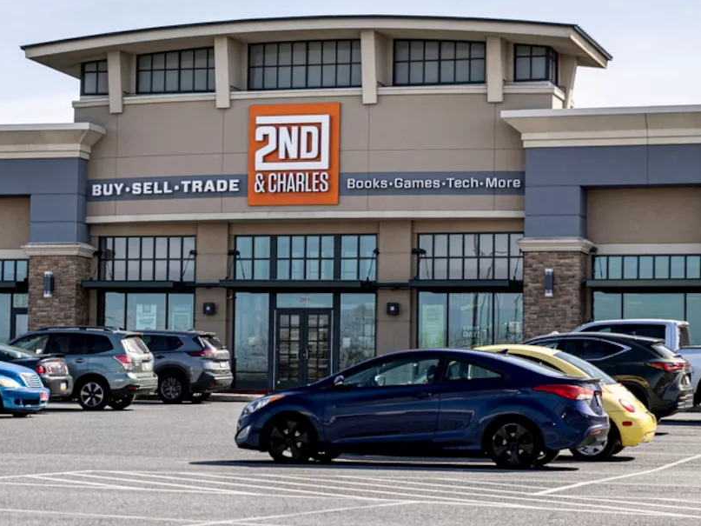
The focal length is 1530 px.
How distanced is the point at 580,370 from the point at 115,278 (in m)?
26.2

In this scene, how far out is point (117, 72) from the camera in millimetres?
43368

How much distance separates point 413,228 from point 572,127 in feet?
16.9

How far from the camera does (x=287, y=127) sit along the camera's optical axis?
1646 inches

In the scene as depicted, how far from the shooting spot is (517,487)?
1513 cm

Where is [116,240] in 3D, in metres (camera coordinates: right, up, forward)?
(-6.70, 0.65, 43.78)

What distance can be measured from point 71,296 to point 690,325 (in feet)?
55.2

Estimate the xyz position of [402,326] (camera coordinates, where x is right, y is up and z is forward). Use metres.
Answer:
(1.41, -1.71, 41.50)

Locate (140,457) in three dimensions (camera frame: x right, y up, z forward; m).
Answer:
(-2.53, -2.35, 18.42)

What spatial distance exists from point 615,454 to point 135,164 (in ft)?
83.9

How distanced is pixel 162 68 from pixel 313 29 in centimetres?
515

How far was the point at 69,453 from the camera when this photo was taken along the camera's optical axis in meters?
19.0

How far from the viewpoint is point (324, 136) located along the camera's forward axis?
1636 inches

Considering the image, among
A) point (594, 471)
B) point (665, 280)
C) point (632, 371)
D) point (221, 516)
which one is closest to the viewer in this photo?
point (221, 516)

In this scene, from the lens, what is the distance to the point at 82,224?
43.3 meters

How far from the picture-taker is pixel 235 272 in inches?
1684

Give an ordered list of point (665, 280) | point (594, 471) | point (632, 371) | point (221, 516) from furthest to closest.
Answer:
point (665, 280)
point (632, 371)
point (594, 471)
point (221, 516)

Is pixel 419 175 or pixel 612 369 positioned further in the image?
pixel 419 175

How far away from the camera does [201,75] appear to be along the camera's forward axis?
142 feet

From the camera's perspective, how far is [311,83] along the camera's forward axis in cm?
4245

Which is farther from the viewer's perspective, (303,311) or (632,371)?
(303,311)

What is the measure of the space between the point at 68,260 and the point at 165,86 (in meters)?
5.69

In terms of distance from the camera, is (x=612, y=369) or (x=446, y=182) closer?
(x=612, y=369)
